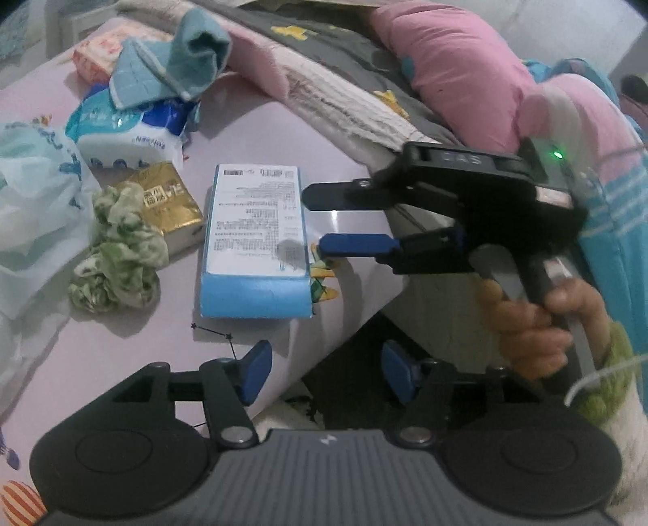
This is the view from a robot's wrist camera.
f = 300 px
Estimate the true distance between the pink bed near column 357, row 134 and the box near column 255, row 235. [inches] Round it.
=> 8 inches
Quick check: the box near column 255, row 235 wider than 1 inch?
=> yes
Could you check which is nearer to the camera, the pink bed near column 357, row 134 or the box near column 255, row 235?
=> the box
